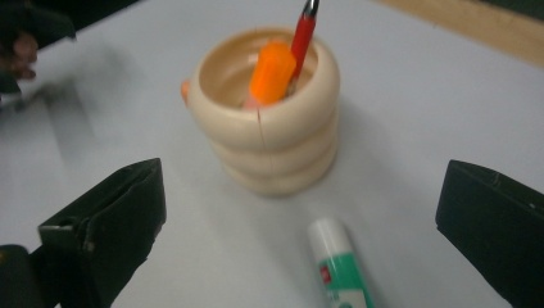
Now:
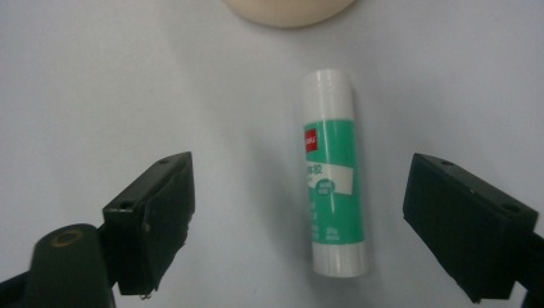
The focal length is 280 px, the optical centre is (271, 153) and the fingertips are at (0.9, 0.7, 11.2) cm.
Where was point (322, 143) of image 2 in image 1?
[334, 274]
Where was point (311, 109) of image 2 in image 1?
[319, 249]
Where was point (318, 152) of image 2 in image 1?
[332, 281]
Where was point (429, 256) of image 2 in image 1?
out of view
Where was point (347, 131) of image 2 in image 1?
[349, 261]
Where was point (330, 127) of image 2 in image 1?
[336, 260]
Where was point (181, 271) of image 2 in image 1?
out of view
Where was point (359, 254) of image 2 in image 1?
out of view
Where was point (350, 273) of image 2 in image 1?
out of view
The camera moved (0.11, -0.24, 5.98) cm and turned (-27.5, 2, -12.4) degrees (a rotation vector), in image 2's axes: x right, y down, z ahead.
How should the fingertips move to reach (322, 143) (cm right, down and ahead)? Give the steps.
Match in image 1: (334, 274)
Lens distortion: small
Without the rotation = (334, 274) rotated by (27.5, -2, 12.4) degrees = (308, 142)
Shift in x = 308 - 322 = -14 px
Pixels from centre = 308 - 271 = 37 px
Depth = (focal length * move right - pixels from centre * move ahead) / shift = (280 * 0.11 - 37 * 5.98) / (-14) = (30.8 - 221.26) / (-14) = -190.46 / (-14) = 13.6 cm
Right of the camera = (x - centre x) * depth / focal length = (322 - 271) * 13.6 / 280 = 2.5 cm
Down from the camera = (y - centre y) * depth / focal length = (143 - 153) * 13.6 / 280 = -0.5 cm
From the fingertips = (right, down, depth) - fingertips = (2.5, -0.5, 13.6) - (0.9, 0.7, 11.2) = (1.6, -1.2, 2.4) cm
Between the fingers? no
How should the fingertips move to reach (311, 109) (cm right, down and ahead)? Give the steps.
Match in image 1: (319, 249)
Lens distortion: small
Without the rotation = (319, 249) rotated by (27.5, -2, 12.4) degrees = (300, 118)
Shift in x = 300 - 311 = -11 px
Pixels from centre = 300 - 271 = 29 px
Depth = (focal length * move right - pixels from centre * move ahead) / shift = (280 * 0.11 - 29 * 5.98) / (-11) = (30.8 - 173.42) / (-11) = -142.62 / (-11) = 13.0 cm
Right of the camera = (x - centre x) * depth / focal length = (311 - 271) * 13.0 / 280 = 1.9 cm
Down from the camera = (y - centre y) * depth / focal length = (109 - 153) * 13.0 / 280 = -2.0 cm
From the fingertips = (right, down, depth) - fingertips = (1.9, -2.0, 13.0) - (0.9, 0.7, 11.2) = (1.0, -2.7, 1.8) cm
Between the fingers? no
